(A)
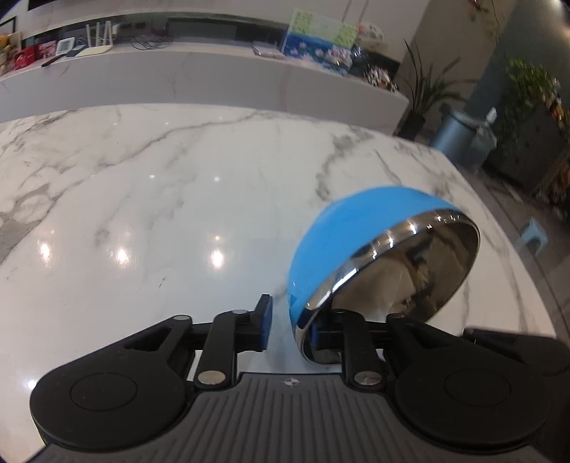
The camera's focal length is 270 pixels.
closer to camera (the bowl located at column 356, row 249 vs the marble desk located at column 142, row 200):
The bowl
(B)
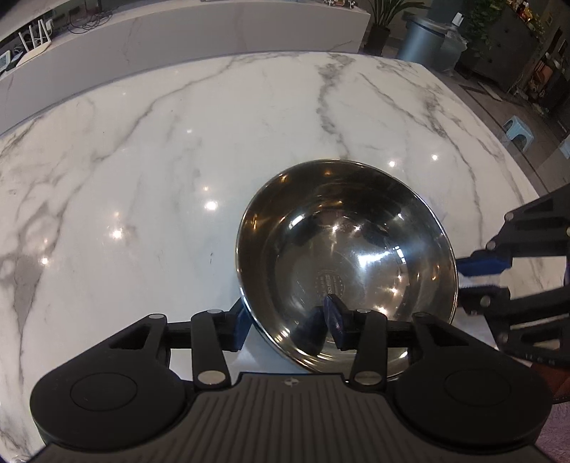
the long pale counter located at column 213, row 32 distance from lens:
93.2 cm
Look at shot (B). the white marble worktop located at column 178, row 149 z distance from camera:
23.3 cm
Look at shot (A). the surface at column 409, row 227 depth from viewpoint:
10.1 cm
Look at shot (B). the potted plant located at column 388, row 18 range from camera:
115.5 cm
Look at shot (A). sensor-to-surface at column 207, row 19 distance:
103.7 cm
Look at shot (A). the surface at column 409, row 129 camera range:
153.2 cm
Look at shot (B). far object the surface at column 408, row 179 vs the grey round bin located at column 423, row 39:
The grey round bin located at column 423, row 39
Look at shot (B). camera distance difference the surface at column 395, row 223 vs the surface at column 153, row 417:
13.3 cm
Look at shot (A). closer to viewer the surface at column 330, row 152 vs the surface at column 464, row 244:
The surface at column 464, row 244
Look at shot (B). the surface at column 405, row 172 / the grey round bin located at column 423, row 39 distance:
162.1 cm
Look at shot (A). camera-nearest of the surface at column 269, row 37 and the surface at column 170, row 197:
The surface at column 170, row 197
